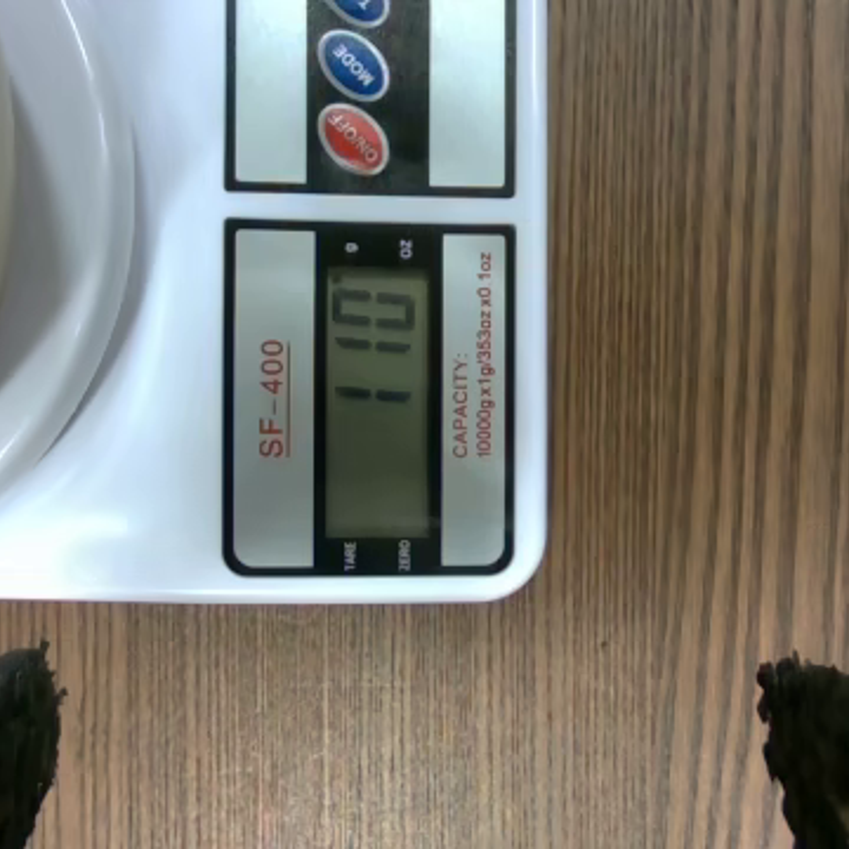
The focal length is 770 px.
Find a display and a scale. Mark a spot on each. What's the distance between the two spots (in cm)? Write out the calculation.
Display: at (373, 345), depth ≈ 14.7 cm
Scale: at (244, 428), depth ≈ 14.6 cm
Difference in the image plane ≈ 2.9 cm
Depth difference = 14.7 − 14.6 = 0.1 cm
Total distance = √(difference in the image plane² + depth difference²) = √(2.9² + 0.1²) = 2.9 cm
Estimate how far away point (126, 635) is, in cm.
16.8
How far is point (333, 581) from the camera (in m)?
0.147
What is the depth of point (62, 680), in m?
0.169
